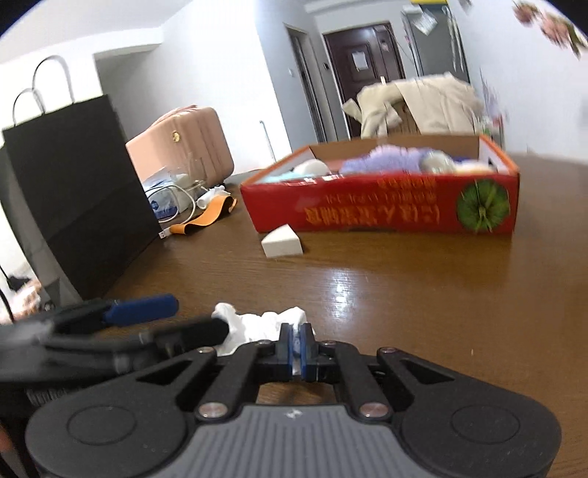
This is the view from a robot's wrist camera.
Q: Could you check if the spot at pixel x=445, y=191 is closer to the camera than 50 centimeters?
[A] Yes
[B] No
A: [A] Yes
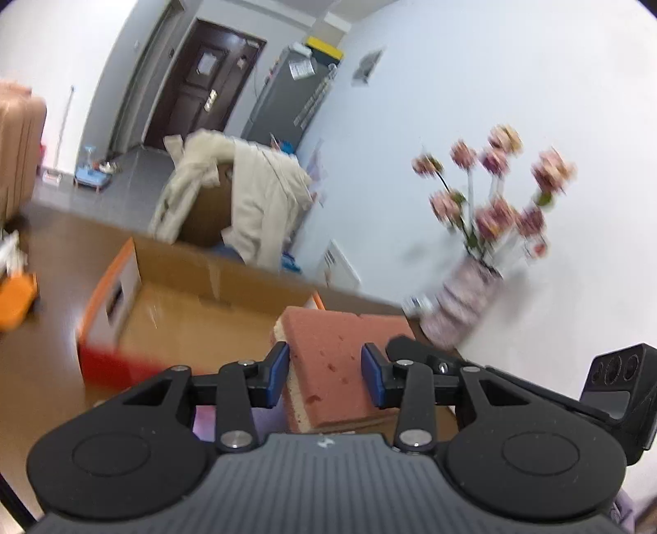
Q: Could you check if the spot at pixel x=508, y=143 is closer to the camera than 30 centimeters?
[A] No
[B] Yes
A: [A] No
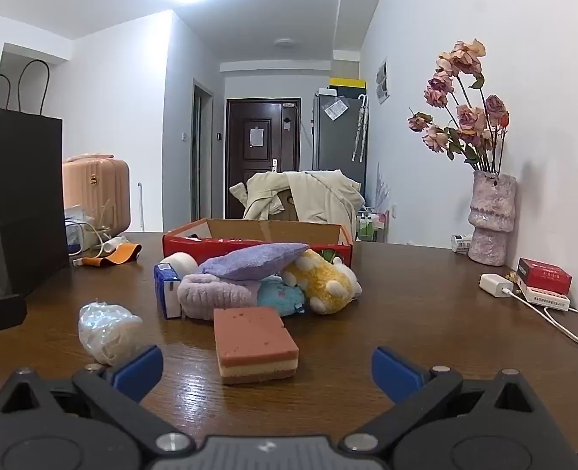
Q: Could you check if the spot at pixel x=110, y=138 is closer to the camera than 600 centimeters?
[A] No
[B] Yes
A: [B] Yes
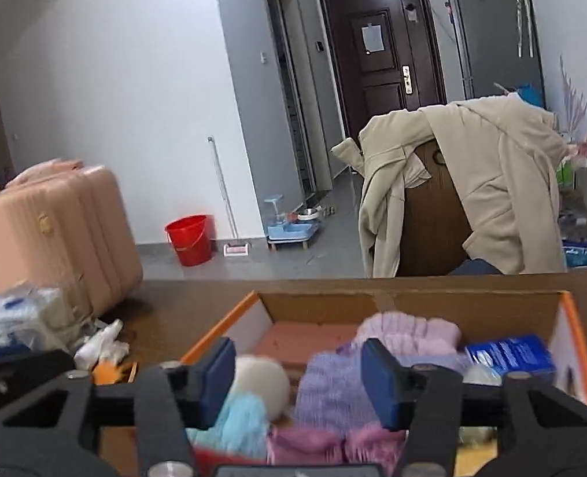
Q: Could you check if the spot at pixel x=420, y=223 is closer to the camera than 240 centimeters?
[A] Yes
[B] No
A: [A] Yes
